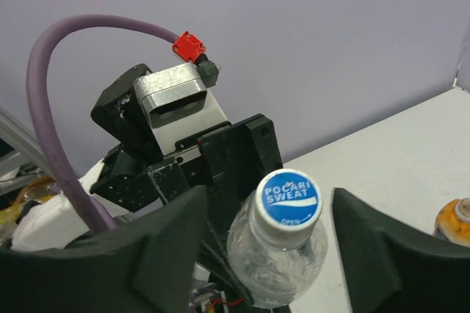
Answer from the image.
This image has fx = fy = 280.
How much farther forward along the approach axis is the orange bottle than the fingertips? About 96 mm
By how much, and which way, is the orange bottle off to the side of the gripper? 260 mm right
By how much, and which way, is the white cap at pixel [287, 208] off to the side of the gripper? 8 mm right
